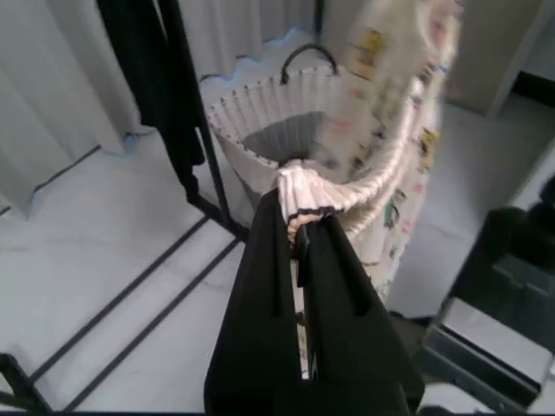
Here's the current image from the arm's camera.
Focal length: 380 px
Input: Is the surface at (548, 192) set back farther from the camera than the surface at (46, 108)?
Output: Nope
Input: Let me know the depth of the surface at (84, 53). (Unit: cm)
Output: Relative to the camera, the surface at (84, 53) sits at a depth of 117.7 centimetres.
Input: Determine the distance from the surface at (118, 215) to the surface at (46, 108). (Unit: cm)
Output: The straight-line distance between the surface at (118, 215) and the surface at (46, 108) is 43.4 centimetres.
